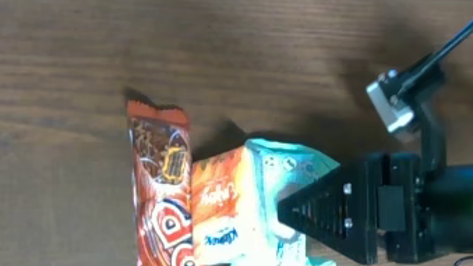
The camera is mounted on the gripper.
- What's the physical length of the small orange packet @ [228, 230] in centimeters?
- 7.4 centimeters, roughly.
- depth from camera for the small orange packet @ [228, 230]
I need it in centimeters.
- The small orange packet @ [228, 230] sits about 30.4 centimeters away.
